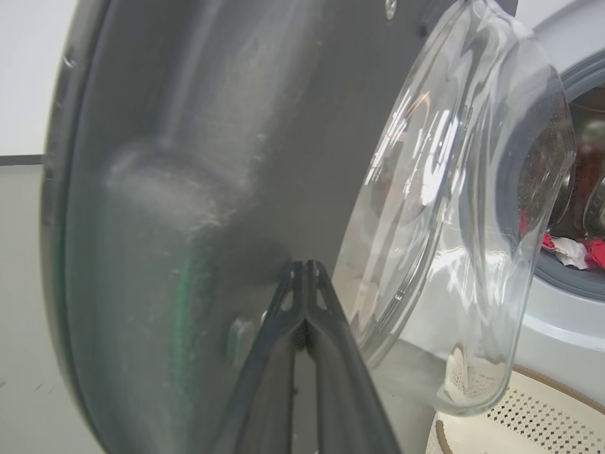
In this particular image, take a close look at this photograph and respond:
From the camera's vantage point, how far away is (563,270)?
0.459 meters

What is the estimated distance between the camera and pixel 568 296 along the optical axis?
1.498 feet

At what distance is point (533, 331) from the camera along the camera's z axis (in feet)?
1.604

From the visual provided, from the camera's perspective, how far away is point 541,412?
51.5cm

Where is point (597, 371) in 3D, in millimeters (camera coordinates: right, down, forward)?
(473, 231, 454)

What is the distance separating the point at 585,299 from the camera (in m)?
0.444

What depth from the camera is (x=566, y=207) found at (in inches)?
27.87

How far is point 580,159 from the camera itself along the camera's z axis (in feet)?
2.130

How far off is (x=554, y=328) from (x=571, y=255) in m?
0.122

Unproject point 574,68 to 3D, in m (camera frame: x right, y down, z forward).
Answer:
(0.324, -0.190, 0.356)

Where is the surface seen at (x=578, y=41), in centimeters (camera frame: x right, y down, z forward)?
(31.9, -21.5, 34.5)

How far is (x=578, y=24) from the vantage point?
0.338 m

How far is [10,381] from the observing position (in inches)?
20.49
